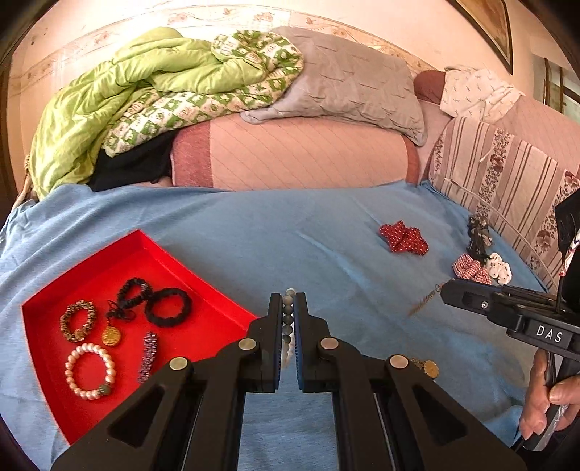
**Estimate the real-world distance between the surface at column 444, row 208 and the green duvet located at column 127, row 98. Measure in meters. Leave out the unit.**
0.975

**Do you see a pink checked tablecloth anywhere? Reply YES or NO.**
NO

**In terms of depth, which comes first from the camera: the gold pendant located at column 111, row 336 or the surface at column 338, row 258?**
gold pendant located at column 111, row 336

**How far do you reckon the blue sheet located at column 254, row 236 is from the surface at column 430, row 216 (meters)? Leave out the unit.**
0.462

